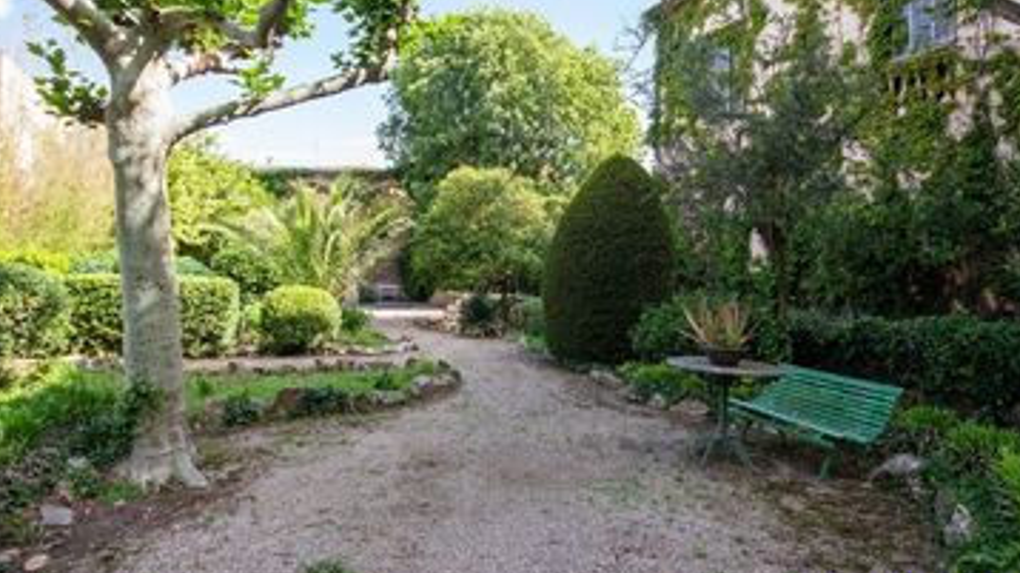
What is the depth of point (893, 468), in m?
4.707
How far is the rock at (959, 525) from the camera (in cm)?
338.8
